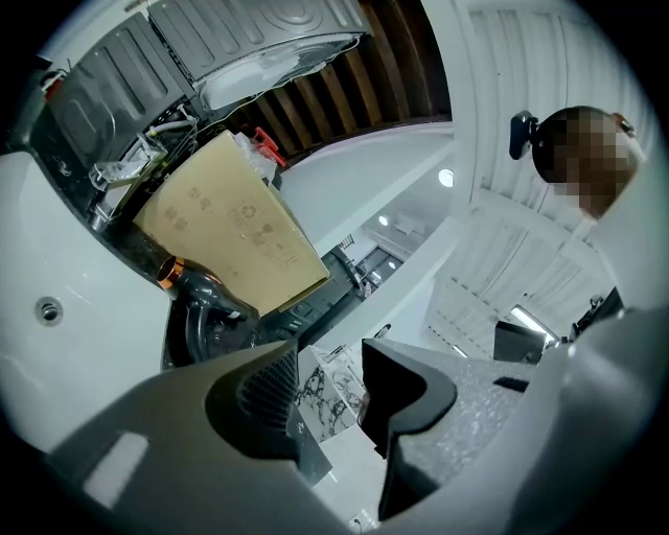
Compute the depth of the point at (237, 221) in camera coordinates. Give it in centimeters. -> ~32.6 centimeters
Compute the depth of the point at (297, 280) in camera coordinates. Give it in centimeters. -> ~52.4 centimeters
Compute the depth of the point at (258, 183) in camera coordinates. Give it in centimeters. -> ~30.2 centimeters
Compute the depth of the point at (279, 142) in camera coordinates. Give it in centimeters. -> ~171.9 centimeters
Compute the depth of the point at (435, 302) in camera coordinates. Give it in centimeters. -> ~321.3 centimeters
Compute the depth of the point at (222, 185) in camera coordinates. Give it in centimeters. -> ~27.0 centimeters
